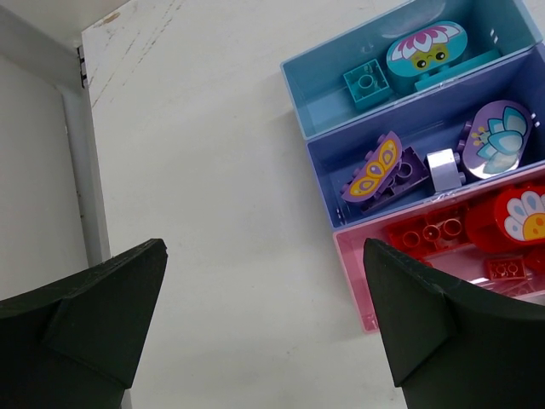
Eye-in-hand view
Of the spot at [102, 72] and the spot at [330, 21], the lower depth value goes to the spot at [330, 21].
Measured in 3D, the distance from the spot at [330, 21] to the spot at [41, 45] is 428mm.
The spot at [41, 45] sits 485mm from the camera.
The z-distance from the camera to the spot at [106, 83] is 450mm.
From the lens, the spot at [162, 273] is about 147mm away.
